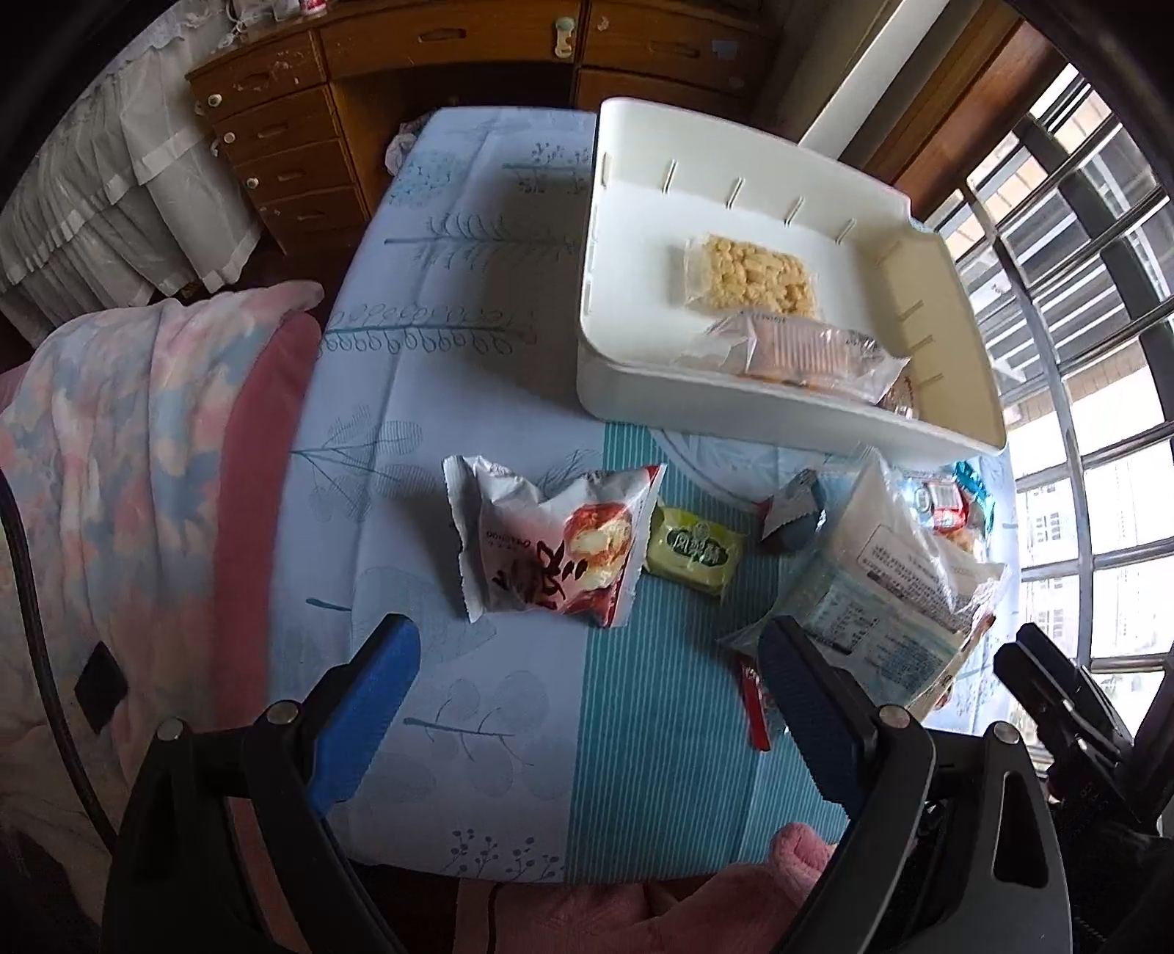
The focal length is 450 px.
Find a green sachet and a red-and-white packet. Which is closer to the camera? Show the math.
Green sachet: pixel (693, 551), depth: about 24.7 cm
Red-and-white packet: pixel (558, 547), depth: about 19.7 cm
Compare the depths: 19.7 < 24.7
Closer: red-and-white packet
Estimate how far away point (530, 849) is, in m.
0.214
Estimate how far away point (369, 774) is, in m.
0.213
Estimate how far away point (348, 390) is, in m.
0.258
